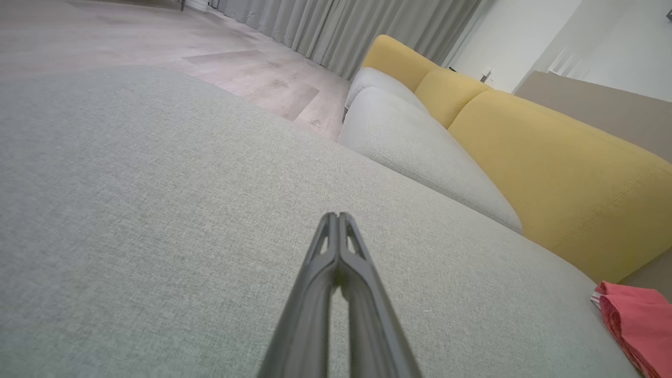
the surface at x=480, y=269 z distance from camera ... 12.1 inches
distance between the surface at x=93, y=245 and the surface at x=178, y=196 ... 2.5 inches
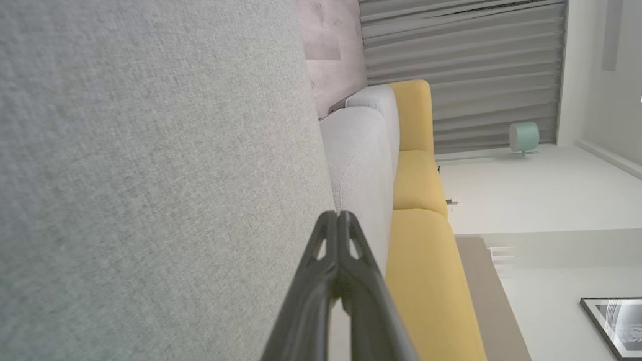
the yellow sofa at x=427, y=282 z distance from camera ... 43.7 inches
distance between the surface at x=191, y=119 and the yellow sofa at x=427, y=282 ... 44.7 inches
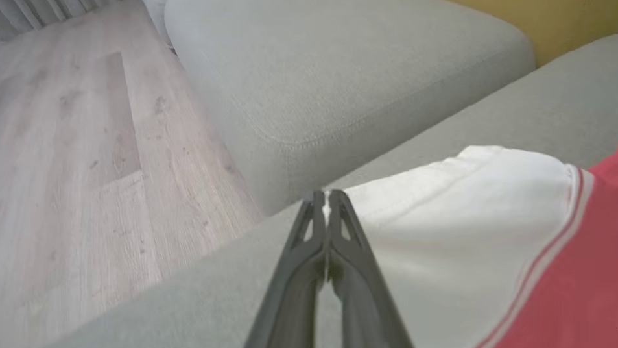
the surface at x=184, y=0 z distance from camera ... 38.9 inches
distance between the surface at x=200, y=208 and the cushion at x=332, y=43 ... 21.4 inches
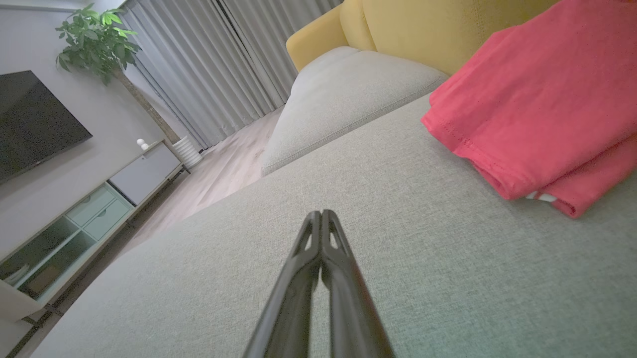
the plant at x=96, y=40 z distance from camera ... 95.5 inches
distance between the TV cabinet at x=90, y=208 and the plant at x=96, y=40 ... 75.4 inches
